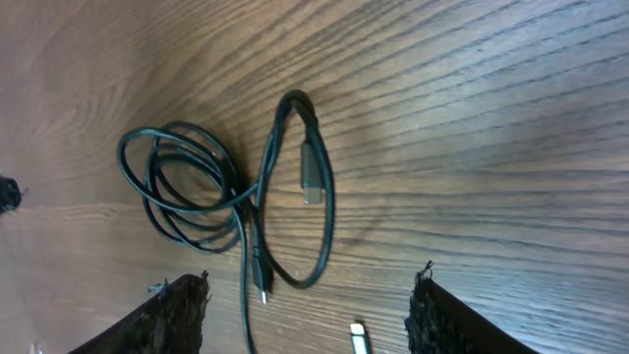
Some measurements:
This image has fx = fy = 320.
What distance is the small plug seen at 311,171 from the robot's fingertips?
6.2cm
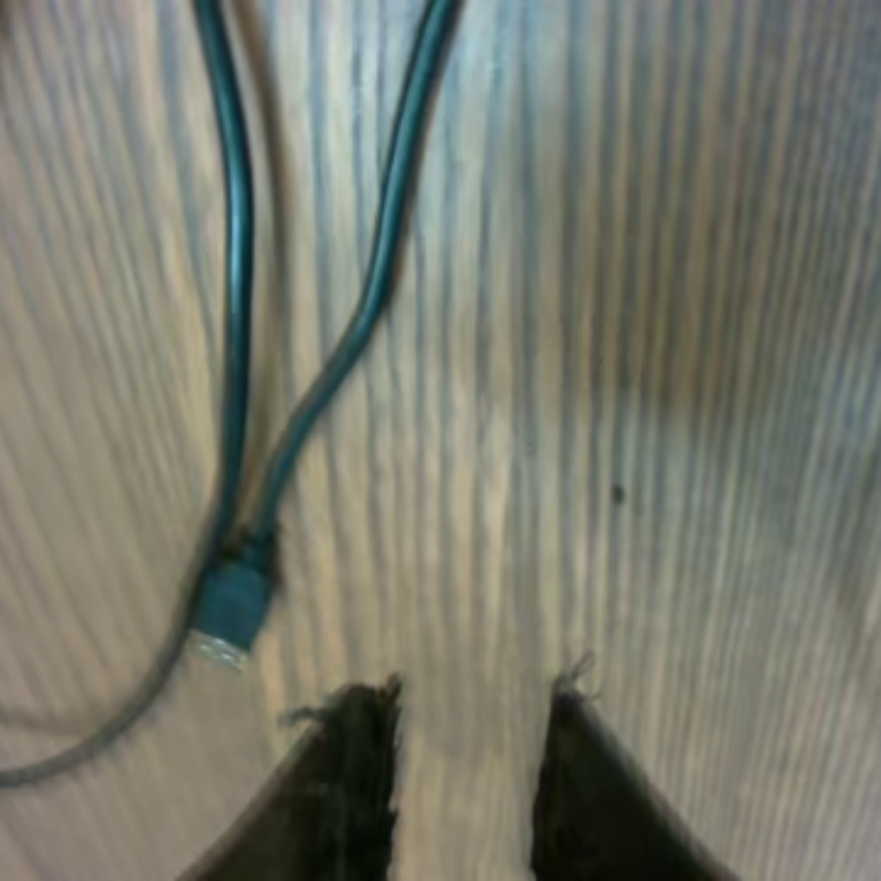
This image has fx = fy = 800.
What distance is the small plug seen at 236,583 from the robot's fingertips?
11.3cm
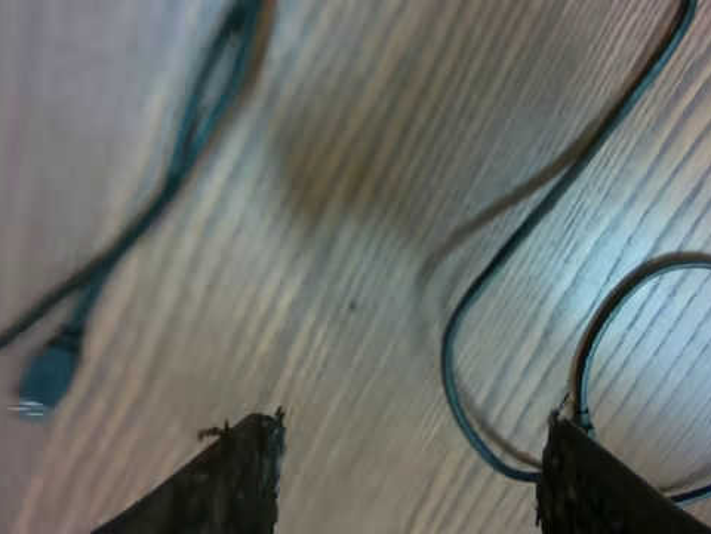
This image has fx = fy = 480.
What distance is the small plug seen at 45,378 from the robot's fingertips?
17.6cm
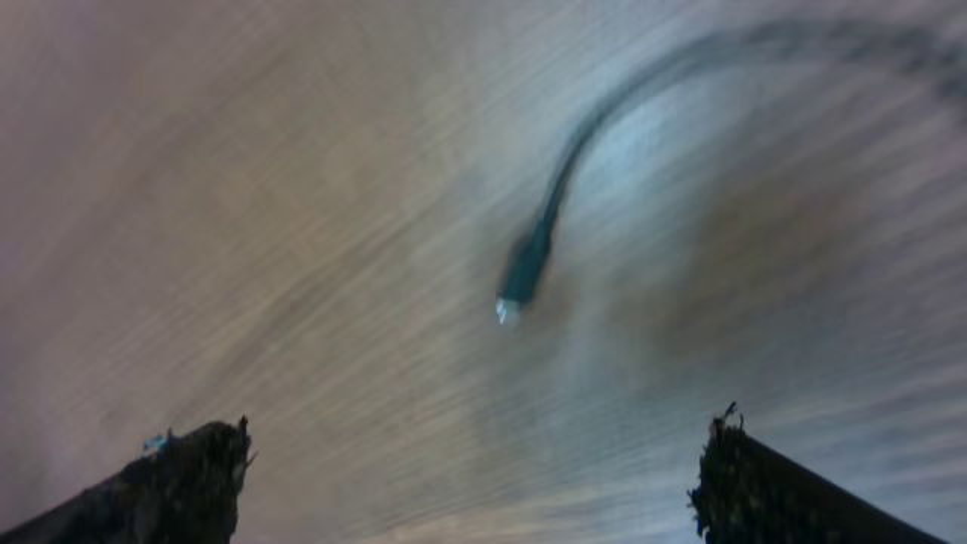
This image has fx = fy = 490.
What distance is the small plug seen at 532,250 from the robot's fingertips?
9.4cm
